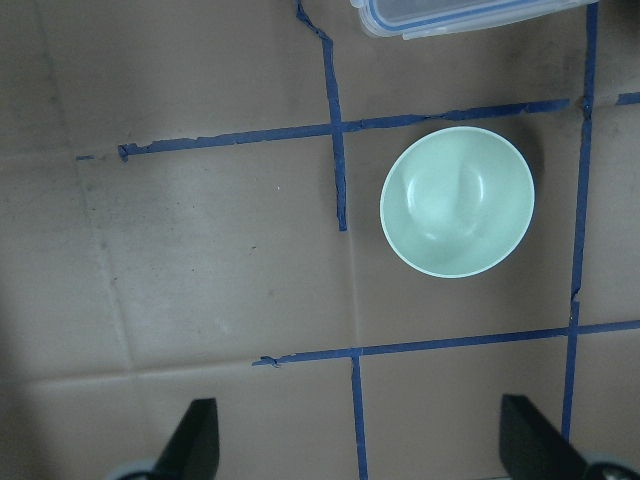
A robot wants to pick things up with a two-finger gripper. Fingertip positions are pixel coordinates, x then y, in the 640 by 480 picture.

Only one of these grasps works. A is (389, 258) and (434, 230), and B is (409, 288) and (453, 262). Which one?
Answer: A

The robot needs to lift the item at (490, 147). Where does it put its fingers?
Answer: [[395, 263], [425, 227]]

